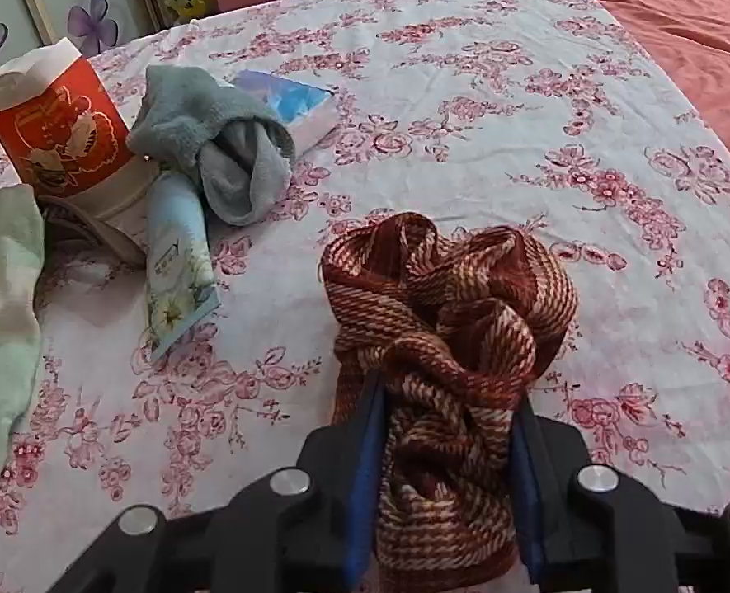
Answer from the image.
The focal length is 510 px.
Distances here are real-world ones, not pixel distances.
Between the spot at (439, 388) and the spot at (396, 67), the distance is 8 inches.
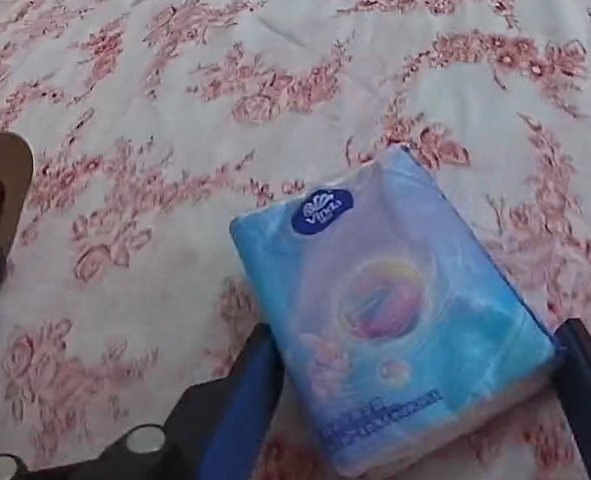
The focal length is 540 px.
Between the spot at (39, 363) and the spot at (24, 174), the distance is 4 inches.
